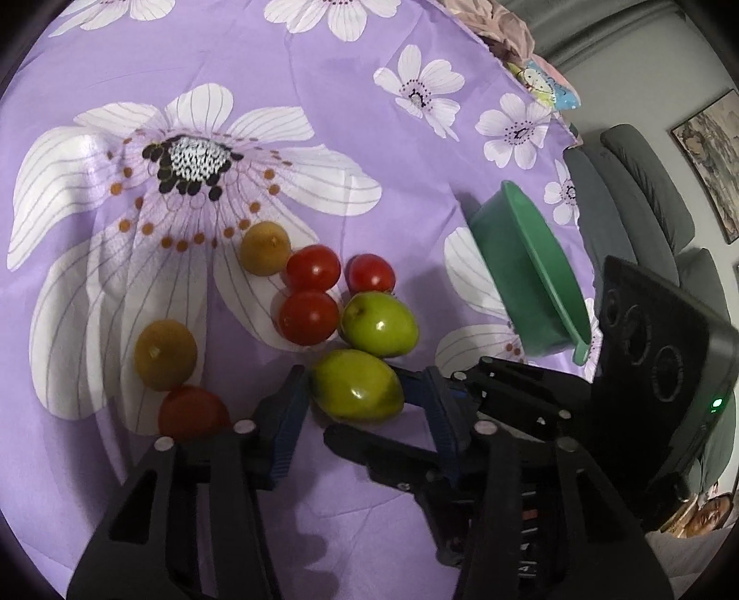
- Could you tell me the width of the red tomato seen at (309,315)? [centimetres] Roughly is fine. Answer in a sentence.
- I'd say 3 centimeters.
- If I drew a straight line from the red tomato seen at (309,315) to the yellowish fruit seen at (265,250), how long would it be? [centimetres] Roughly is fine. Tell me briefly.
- Looks like 4 centimeters.
